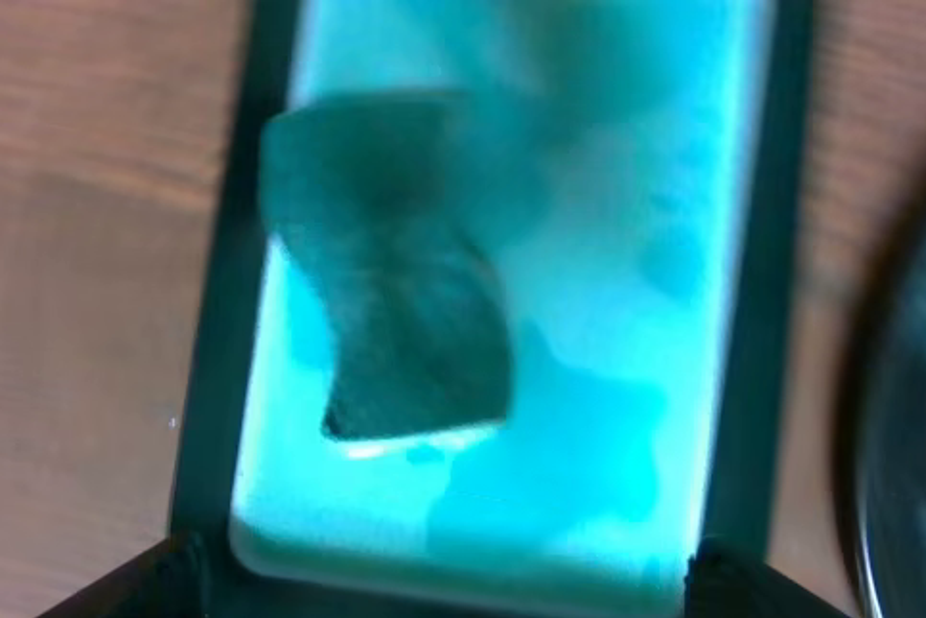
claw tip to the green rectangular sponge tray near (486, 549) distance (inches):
5.5
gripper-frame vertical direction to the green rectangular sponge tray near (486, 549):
down
